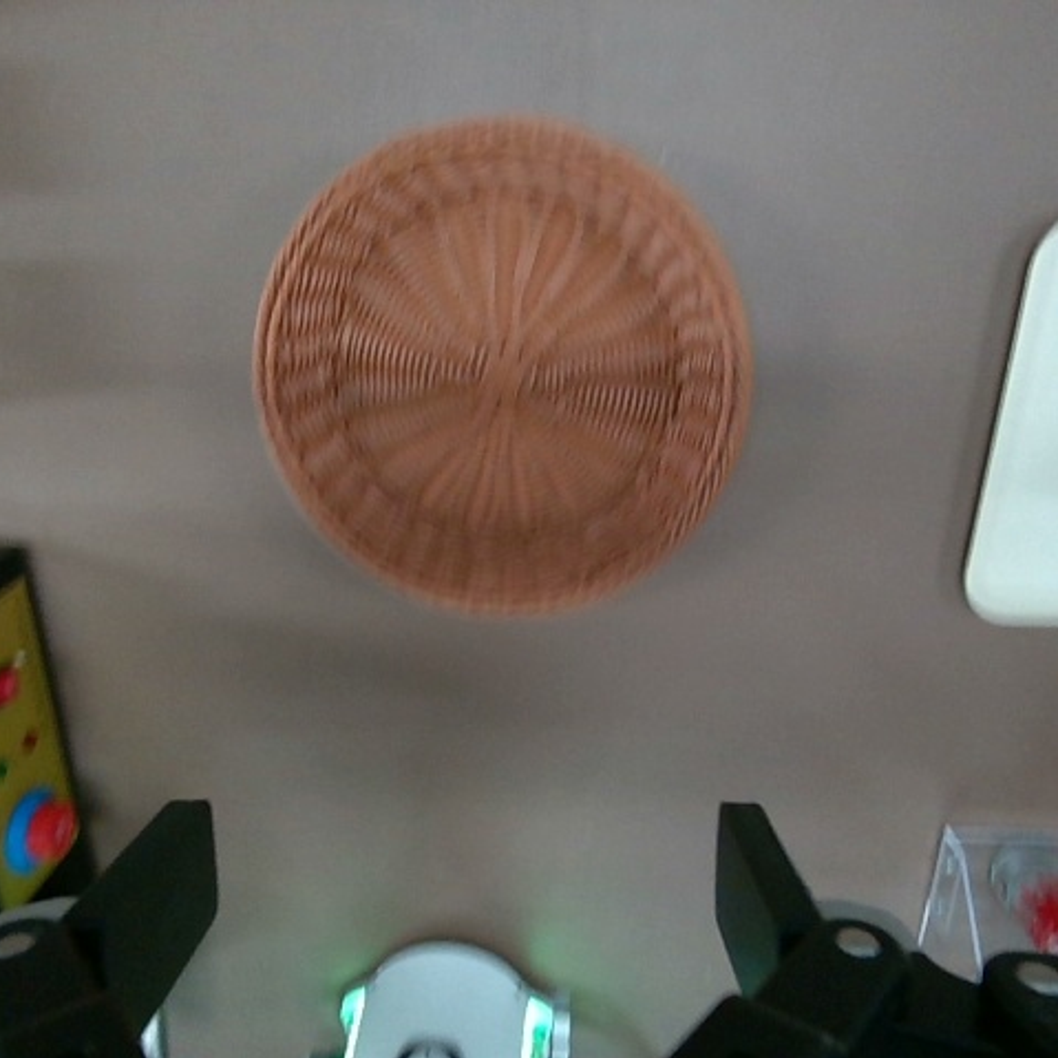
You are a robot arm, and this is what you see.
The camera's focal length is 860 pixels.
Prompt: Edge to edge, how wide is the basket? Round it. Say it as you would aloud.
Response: Eleven inches

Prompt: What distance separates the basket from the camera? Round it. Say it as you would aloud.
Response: Twenty-one inches

